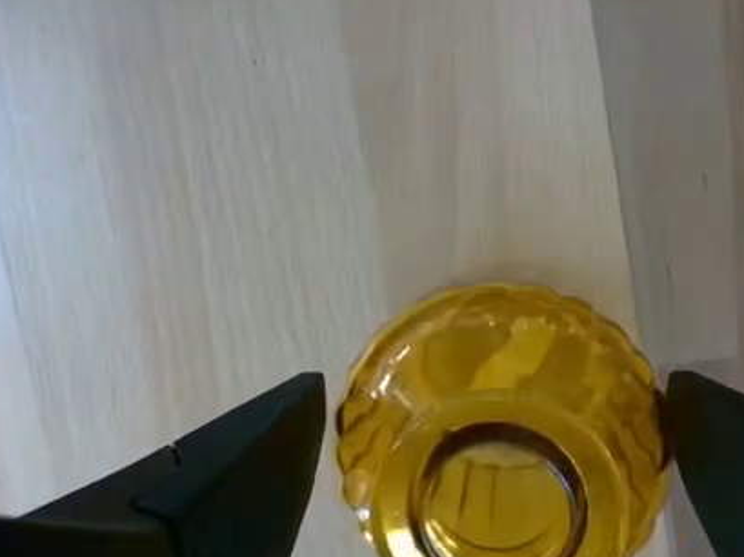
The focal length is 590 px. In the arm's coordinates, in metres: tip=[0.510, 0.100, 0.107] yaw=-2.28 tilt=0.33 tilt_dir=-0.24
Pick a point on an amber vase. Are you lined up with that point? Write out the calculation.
Amber vase: pixel (502, 457)
Spot straight below the gripper: (503, 400)
Gap right in the picture ≈ 0.001 m
Gap up in the picture ≈ -0.007 m
Picture right, in the arm's axes = (cos(yaw), sin(yaw)) = (cos(-2.28), sin(-2.28)) = (-0.651, -0.759)
Picture up, in the arm's axes = (-sin(yaw), cos(yaw)) = (0.759, -0.651)
Move = gap right · picture right + gap up · picture up = 0.001 · (-0.651, -0.759) + (-0.007) · (0.759, -0.651) = (-0.006, 0.004) m
Goal = tip + move = (0.510, 0.100) + (-0.006, 0.004) = (0.504, 0.104) m
Length of the move = √((-0.006)² + 0.004²) = 0.007 m
Lined up (within 0.02 m)? 0.007 < 0.02, so yes
